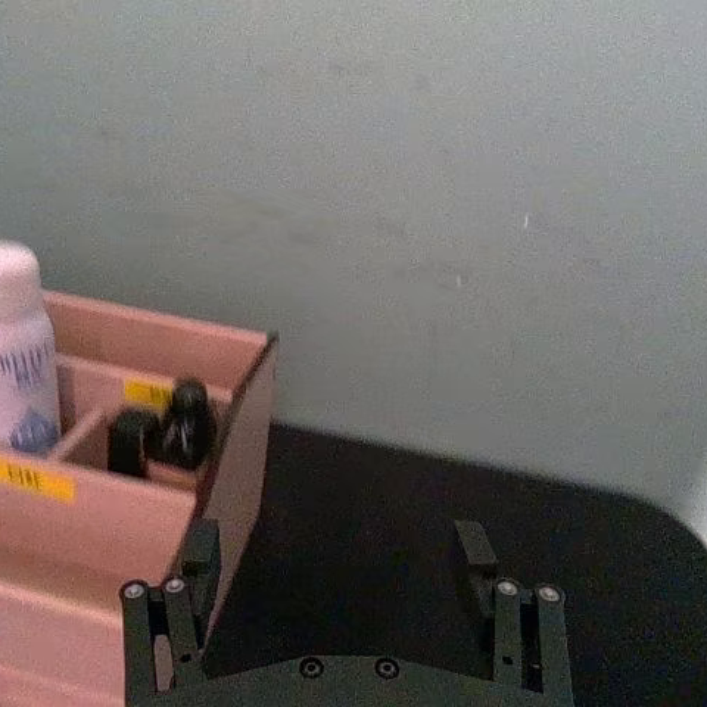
- Before the grasp: does the small dark bottle seen at (187, 426) fit within a 13 millimetres grip aperture? Reply YES or NO.
- NO
- Next: overall length of the small dark bottle seen at (187, 426). A rough figure will do.
- 41 millimetres
